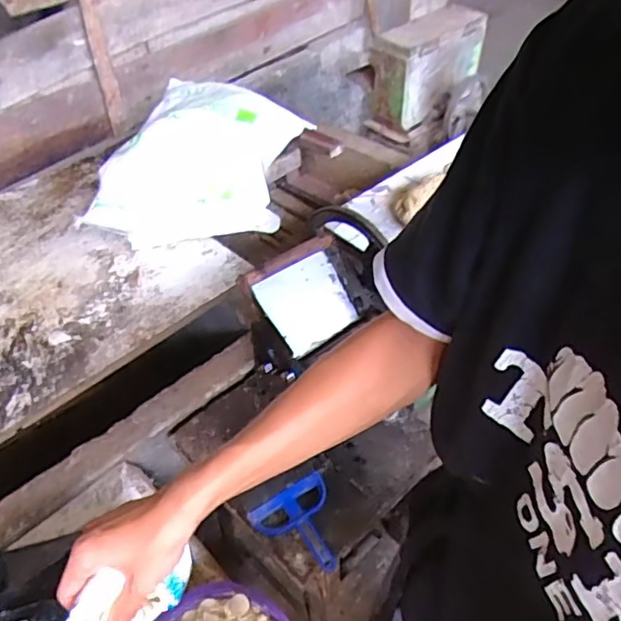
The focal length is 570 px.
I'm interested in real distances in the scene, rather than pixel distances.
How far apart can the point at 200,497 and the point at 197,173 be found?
1.088 m

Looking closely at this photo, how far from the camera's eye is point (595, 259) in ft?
0.885

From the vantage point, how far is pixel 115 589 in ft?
1.497

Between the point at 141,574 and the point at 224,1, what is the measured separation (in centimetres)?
181.9

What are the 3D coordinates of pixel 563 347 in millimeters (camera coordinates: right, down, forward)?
(131, 19, 301)

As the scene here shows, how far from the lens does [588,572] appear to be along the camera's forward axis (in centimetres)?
30.2

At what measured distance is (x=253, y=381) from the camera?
43.27 inches

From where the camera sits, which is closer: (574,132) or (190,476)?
(574,132)

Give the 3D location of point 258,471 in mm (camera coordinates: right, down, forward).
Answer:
(-43, 133, 465)

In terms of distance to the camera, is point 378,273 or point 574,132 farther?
point 378,273

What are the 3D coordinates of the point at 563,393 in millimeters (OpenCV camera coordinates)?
(131, 43, 303)

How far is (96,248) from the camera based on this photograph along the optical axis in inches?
55.67

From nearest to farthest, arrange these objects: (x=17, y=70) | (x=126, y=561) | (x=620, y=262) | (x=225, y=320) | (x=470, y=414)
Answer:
(x=620, y=262) < (x=470, y=414) < (x=126, y=561) < (x=225, y=320) < (x=17, y=70)

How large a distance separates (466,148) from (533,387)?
0.486 feet

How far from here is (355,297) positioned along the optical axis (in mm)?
926

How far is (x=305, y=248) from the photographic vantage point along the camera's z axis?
2.896 feet

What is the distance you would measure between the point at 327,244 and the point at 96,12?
1.145m

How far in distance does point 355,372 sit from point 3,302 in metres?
1.112

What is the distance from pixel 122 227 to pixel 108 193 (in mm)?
91

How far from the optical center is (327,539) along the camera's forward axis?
0.891 meters

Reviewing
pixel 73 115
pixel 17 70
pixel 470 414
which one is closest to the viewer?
pixel 470 414

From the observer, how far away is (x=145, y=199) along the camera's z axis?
53.38 inches
